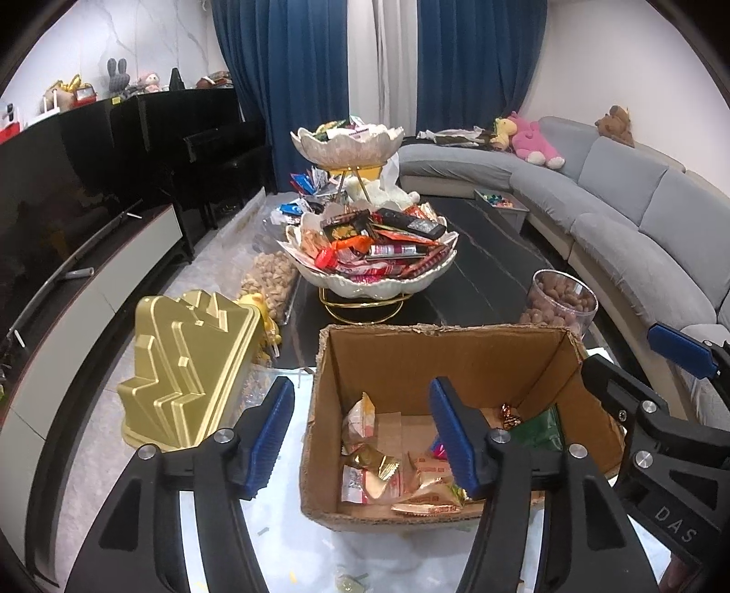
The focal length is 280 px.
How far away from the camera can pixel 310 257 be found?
41.9 centimetres

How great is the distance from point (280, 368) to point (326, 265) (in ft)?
0.522

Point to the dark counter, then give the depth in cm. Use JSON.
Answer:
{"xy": [493, 283], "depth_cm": 52.2}

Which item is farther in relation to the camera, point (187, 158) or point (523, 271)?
point (187, 158)

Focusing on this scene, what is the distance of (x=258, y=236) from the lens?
463 millimetres

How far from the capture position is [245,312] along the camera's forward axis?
1.003ft

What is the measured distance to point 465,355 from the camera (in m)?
0.237

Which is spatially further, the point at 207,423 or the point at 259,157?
the point at 259,157

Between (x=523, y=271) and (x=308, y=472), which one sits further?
(x=523, y=271)

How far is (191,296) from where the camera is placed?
266 millimetres

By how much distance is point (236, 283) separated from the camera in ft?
1.333

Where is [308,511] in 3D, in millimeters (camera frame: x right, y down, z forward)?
(-29, 107, 119)

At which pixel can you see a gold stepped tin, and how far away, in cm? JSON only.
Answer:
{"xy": [187, 370], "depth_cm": 21.1}

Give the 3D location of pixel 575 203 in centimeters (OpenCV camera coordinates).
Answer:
(101.1, -50.8, 97.6)

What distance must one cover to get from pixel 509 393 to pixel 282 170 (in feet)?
8.159

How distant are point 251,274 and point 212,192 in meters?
1.547

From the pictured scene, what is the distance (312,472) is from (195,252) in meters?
1.802

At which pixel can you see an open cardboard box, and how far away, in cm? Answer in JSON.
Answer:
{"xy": [438, 361], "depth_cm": 24.4}

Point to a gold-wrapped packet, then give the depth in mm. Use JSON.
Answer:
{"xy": [372, 461], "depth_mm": 257}

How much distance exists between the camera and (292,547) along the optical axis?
0.201 m

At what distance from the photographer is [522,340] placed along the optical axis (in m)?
0.223
